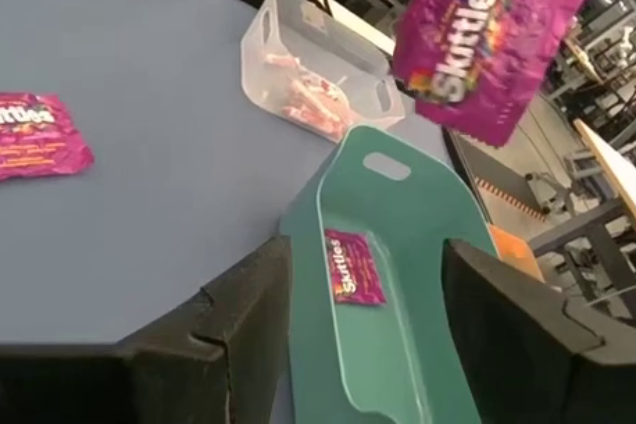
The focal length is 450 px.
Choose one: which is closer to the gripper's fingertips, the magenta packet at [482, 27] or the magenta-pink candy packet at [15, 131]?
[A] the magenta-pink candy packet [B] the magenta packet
B
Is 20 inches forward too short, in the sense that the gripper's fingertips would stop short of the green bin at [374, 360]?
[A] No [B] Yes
A
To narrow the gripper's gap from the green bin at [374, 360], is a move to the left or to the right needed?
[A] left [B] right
B
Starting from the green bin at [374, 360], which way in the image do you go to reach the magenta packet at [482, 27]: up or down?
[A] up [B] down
A
